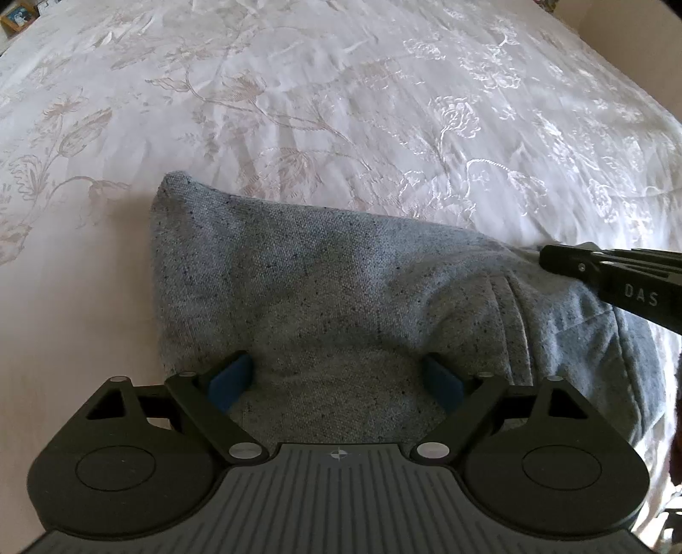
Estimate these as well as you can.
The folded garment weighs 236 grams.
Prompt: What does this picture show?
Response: A folded grey piece of clothing lies on a pale, shiny floral-patterned cover, with a black gripper in the foreground and another black device reaching in from the right.

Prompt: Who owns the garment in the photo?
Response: Can't tell from the photo

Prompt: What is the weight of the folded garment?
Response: The folded garment weighs 236 grams.

Prompt: What's the z-distance of the white bedspread at (x=341, y=107) from the camera, in cm? Answer in a sentence.
Response: The white bedspread at (x=341, y=107) lies at roughly 22 cm from the camera.

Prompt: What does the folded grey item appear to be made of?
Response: Woven fabric, possibly denim

